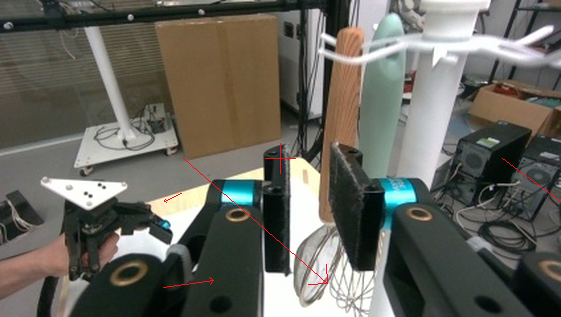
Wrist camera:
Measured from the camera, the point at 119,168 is 2.00 m away.
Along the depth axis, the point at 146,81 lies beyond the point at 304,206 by 1.69 m.
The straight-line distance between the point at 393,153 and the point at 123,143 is 1.98 m.
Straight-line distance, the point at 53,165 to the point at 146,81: 0.92 m.
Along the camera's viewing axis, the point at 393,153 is 2.08 m out.
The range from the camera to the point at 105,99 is 2.33 m.
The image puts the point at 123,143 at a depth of 2.12 m.
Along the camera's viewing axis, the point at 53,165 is 2.07 m out.
